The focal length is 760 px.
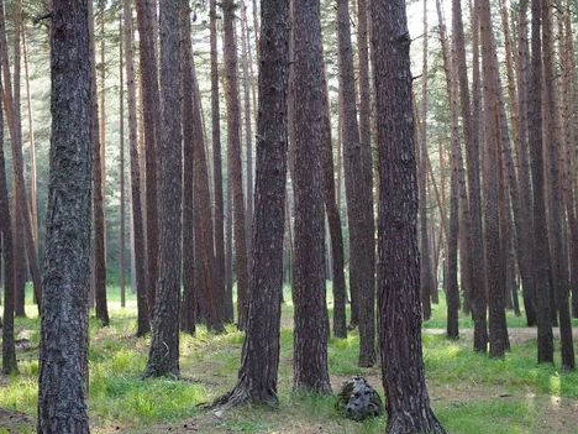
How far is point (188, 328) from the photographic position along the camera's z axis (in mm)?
18783

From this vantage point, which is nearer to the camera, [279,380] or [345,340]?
[279,380]

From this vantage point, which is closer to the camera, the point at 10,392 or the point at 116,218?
the point at 10,392

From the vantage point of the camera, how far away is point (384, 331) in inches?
317

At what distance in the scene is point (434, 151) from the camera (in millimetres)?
49678

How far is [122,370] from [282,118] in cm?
588

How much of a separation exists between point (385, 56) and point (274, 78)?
1788 mm

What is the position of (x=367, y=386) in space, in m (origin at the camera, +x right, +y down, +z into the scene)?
(0.98, 2.12, 9.51)

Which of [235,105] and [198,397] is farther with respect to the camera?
[235,105]

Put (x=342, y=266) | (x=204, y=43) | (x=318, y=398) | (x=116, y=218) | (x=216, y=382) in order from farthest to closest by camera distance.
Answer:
1. (x=116, y=218)
2. (x=204, y=43)
3. (x=342, y=266)
4. (x=216, y=382)
5. (x=318, y=398)

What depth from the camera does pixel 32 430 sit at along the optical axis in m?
8.42

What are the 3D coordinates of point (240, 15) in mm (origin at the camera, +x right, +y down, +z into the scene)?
(-2089, -8625, 32249)

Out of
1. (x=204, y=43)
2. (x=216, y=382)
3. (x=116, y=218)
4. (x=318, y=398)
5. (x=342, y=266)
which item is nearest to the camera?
(x=318, y=398)

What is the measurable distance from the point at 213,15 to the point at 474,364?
8.89 meters

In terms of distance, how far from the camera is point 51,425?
652 cm

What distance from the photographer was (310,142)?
400 inches

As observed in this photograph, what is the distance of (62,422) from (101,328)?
13.9m

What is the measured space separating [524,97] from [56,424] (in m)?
17.1

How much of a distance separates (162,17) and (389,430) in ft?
24.1

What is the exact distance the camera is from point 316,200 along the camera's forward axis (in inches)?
405

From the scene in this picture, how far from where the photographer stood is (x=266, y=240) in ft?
31.2

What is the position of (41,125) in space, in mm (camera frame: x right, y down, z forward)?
(-14076, -5202, 43199)

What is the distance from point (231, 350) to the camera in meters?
16.5
